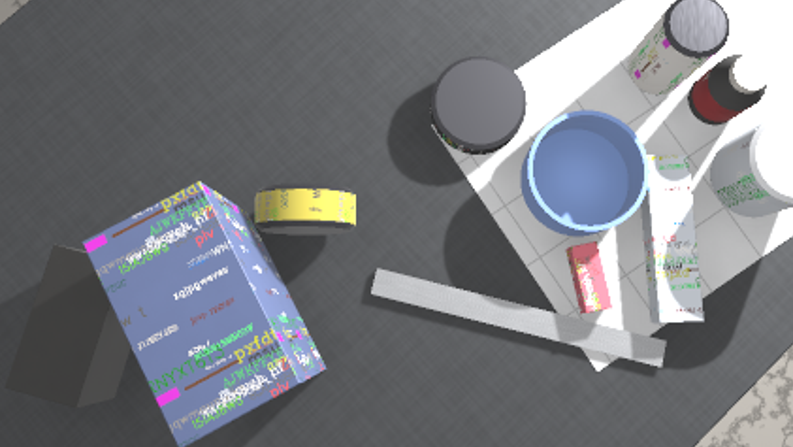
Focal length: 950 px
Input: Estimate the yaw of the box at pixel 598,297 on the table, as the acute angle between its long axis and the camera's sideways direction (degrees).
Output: 79
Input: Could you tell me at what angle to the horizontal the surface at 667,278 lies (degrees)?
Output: 1
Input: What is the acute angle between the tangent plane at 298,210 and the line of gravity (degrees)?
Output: 88
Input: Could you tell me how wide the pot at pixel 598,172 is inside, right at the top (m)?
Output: 0.094
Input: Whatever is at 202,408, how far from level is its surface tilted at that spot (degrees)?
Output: 0
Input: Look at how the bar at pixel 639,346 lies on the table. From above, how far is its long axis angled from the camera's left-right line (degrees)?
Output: 14
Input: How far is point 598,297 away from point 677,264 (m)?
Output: 0.074
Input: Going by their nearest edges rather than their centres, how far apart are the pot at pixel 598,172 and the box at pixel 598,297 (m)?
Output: 0.007
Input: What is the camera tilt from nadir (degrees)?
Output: 6
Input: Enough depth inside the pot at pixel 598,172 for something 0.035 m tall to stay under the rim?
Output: yes
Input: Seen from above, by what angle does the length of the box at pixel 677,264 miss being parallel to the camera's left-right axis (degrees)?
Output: 88
